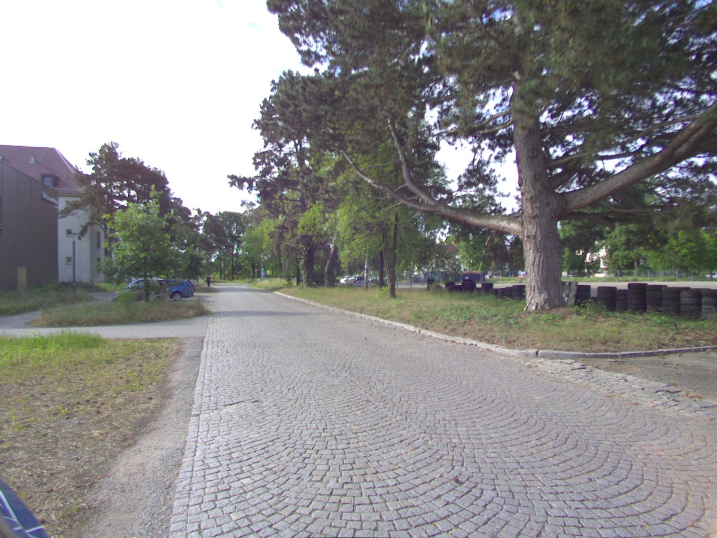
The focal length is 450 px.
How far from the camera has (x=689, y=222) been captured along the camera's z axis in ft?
33.7

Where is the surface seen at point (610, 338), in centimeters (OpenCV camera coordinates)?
(488, 130, 873)

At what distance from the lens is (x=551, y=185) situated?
12220 millimetres

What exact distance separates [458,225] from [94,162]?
49692 mm

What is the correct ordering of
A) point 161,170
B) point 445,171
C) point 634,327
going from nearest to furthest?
point 634,327 < point 445,171 < point 161,170

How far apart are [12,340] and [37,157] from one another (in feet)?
210

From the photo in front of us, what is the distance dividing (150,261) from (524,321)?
1588 centimetres

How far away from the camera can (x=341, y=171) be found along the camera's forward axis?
1991 centimetres

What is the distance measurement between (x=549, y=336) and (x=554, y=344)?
531mm

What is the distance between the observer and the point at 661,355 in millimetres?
7785

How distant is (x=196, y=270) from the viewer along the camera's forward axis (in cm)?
5035

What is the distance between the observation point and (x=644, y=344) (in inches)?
332

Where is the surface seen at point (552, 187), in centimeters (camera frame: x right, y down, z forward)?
(526, -216, 1220)

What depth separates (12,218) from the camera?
3533 centimetres

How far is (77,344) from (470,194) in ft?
49.8

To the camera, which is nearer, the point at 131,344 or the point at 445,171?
the point at 131,344

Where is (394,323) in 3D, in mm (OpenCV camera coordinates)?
(1116, 1656, 14105)

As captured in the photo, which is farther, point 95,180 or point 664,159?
point 95,180

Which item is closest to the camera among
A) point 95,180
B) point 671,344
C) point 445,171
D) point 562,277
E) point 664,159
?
point 671,344

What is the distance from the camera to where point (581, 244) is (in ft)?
59.9

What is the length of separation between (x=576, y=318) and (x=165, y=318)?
13.5m

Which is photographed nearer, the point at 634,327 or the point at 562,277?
the point at 634,327

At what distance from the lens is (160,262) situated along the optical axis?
786 inches
